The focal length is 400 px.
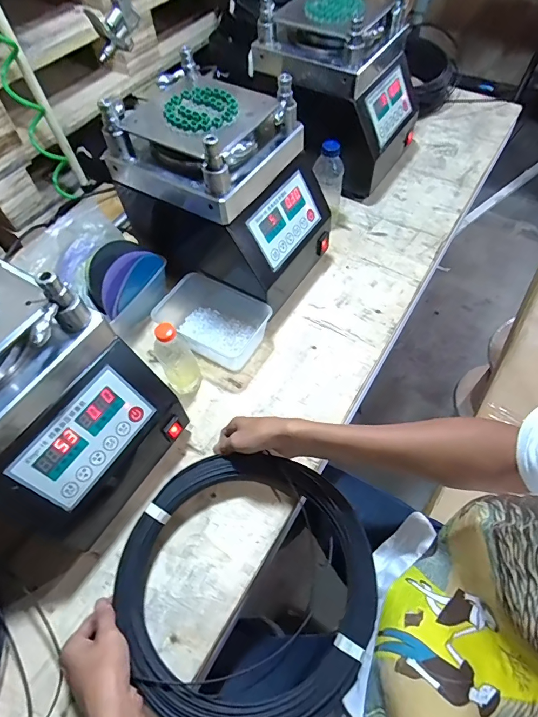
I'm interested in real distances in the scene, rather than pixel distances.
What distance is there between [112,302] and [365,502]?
0.518 meters

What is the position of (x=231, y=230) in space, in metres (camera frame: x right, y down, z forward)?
(-0.052, -0.182, 0.607)

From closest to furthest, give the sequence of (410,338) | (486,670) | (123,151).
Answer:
(486,670), (123,151), (410,338)

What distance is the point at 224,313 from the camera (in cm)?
73.5

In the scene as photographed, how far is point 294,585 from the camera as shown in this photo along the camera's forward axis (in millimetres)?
1158

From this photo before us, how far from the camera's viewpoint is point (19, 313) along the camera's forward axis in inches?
16.36

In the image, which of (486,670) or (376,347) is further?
(376,347)

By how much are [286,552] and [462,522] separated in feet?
3.288

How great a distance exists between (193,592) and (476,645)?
0.353m

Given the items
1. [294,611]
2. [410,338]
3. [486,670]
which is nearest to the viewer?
[486,670]

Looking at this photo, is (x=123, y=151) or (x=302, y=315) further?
(x=302, y=315)

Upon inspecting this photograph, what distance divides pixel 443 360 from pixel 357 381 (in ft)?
3.655

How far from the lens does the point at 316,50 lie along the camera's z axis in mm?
797

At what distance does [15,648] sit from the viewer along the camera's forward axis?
45.7cm

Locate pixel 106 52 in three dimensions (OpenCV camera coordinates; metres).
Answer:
(-0.249, -0.466, 0.674)

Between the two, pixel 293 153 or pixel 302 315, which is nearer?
pixel 293 153

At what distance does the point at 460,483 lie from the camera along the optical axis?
16.62 inches

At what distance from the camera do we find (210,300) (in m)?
0.730

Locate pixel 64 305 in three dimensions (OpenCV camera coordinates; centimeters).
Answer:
(-20.8, -5.0, 42.2)

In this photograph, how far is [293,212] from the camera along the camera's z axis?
0.687m

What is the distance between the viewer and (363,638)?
1.428 feet

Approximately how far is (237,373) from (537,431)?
0.448m

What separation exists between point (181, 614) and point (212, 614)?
39mm
